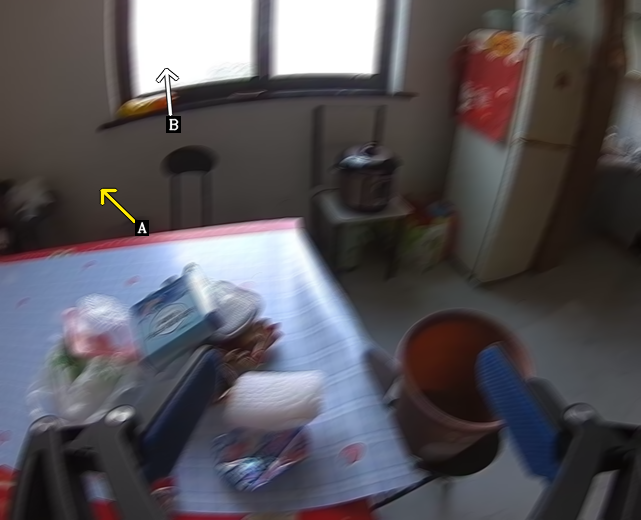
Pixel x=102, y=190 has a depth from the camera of 130 cm.
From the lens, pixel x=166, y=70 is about 121 cm away.
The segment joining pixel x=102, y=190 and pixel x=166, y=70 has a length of 66 cm.
